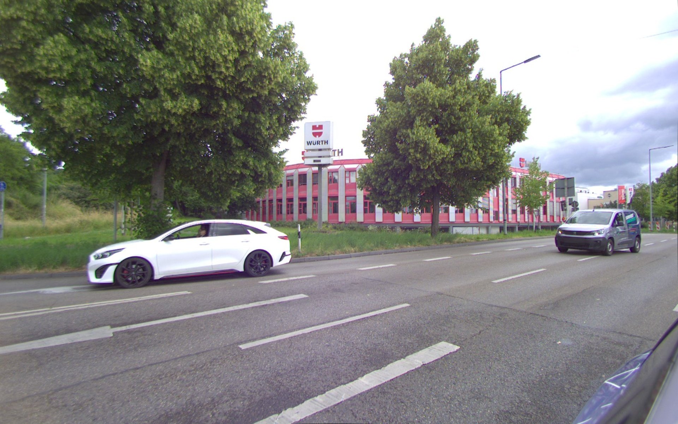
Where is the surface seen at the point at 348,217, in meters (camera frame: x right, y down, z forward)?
(1.55, 1.06, 40.15)

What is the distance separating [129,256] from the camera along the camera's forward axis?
23.9 ft

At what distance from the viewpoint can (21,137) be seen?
10.3 metres

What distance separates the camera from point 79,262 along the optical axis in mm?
9818

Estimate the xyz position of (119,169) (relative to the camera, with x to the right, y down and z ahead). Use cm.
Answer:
(-729, -127, 1189)

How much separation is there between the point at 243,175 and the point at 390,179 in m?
8.71

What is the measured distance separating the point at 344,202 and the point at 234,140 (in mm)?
29589

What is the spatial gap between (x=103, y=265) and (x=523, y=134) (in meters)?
19.7

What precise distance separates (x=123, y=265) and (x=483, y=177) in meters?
19.9

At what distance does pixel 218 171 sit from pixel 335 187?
29.5 m

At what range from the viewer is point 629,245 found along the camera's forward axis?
1370 cm

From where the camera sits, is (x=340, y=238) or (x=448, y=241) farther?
(x=448, y=241)

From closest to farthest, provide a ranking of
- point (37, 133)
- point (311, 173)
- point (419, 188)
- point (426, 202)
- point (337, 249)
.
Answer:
point (37, 133) < point (337, 249) < point (419, 188) < point (426, 202) < point (311, 173)

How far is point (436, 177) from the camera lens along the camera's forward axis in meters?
18.2

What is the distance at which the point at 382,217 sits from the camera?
39.2 meters

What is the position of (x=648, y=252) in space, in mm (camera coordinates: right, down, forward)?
(12665, 1715, 14118)

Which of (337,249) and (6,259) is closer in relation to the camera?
(6,259)

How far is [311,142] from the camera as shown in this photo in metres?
27.0

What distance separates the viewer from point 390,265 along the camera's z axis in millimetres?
9778

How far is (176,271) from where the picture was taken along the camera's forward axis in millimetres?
7697

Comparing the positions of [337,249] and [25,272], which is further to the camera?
[337,249]

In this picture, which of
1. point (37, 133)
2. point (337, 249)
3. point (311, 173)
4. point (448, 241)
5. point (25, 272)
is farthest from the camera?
point (311, 173)

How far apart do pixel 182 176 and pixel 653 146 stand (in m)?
61.2
